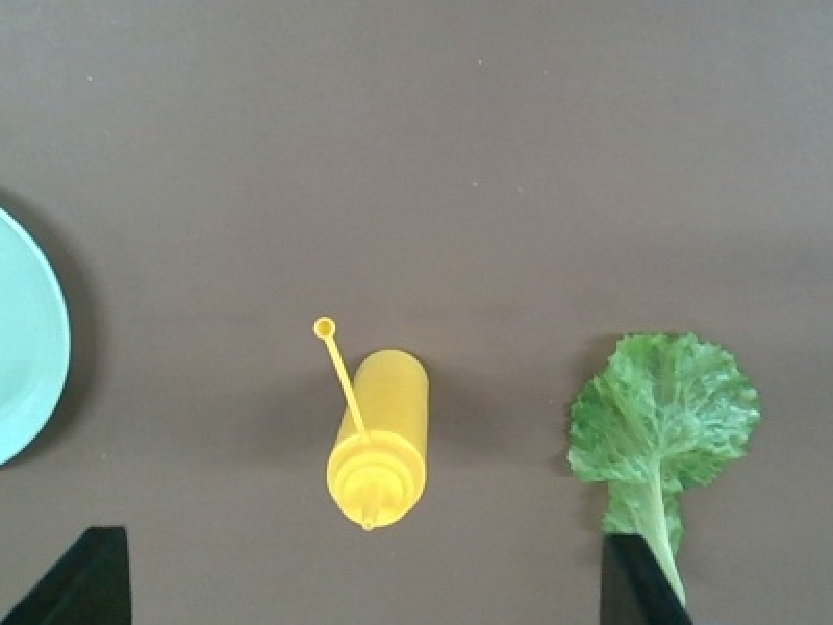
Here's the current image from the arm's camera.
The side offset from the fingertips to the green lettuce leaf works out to one hundred sixty-five millimetres right.
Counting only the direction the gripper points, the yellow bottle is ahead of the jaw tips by two hundred three millimetres.
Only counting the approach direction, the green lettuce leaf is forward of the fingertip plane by three hundred thirty-one millimetres.
